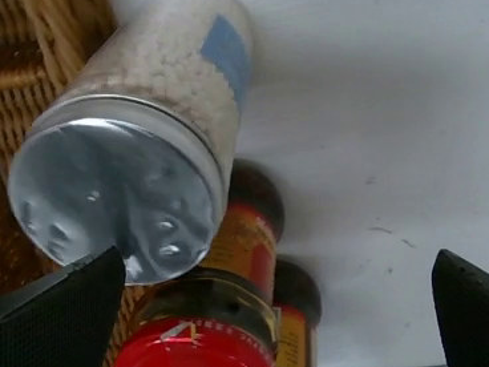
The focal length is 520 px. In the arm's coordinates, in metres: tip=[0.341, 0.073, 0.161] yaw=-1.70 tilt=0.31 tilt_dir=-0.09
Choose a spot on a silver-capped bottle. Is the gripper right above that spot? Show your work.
Silver-capped bottle: pixel (137, 124)
Where the gripper would land: (290, 80)
Offset right in the image ≈ -0.036 m
Offset up in the image ≈ 0.040 m (measured in the arm's xy plane; from this camera angle, the point appears below the landing spot)
Image right, in the arm's axes = (cos(yaw), sin(yaw)) = (cos(-1.70), sin(-1.70)) = (-0.129, -0.992)
Image up, in the arm's axes = (-sin(yaw), cos(yaw)) = (0.992, -0.129)
Move = offset right × image right + offset up × image up = -0.036 × (-0.129, -0.992) + 0.040 × (0.992, -0.129) = (0.044, 0.031) m
New position = tip + move = (0.341, 0.073) + (0.044, 0.031) = (0.385, 0.104) m
Distance to move = √(0.044² + 0.031²) = 0.054 m
Lined up (within 0.02 m)? 0.054 ≥ 0.02, so no
